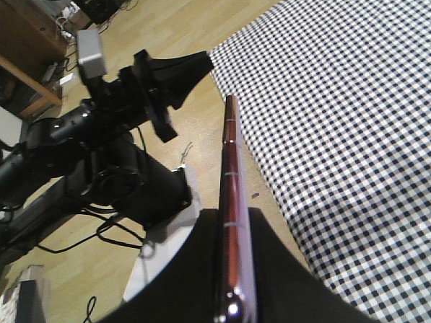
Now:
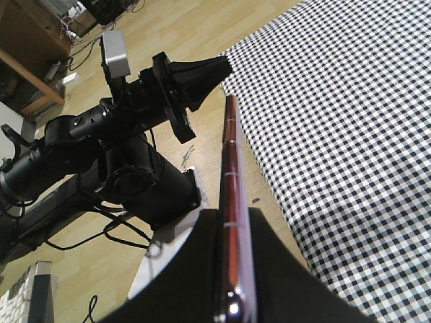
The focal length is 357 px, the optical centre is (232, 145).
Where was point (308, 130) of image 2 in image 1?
[302, 122]
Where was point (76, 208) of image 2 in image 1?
[65, 211]
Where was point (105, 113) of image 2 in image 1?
[85, 114]
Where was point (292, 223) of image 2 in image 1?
[288, 218]
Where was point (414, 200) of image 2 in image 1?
[409, 191]
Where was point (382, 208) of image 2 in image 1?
[378, 200]
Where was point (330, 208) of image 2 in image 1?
[326, 202]
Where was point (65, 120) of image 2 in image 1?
[46, 123]
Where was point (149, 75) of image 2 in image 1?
[128, 74]
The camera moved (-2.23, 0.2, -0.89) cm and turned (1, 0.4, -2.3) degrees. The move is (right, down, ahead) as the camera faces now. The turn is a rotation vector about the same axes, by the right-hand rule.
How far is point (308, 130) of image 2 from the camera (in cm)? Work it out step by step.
Match in image 1: (302, 122)
Lens distortion: small
Corrected for the turn = (302, 122) rotated by (-1, -0.4, 2.3) degrees = (300, 131)
Disparity in x = 300 - 308 = -8 px, too small to triangulate
Estimated depth ~ 85.2 cm
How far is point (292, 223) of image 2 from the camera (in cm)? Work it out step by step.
Match in image 1: (288, 218)
Lens distortion: small
Corrected for the turn = (288, 218) rotated by (-1, -0.4, 2.3) degrees = (283, 227)
Disparity in x = 283 - 292 = -9 px, too small to triangulate
Estimated depth ~ 75.5 cm
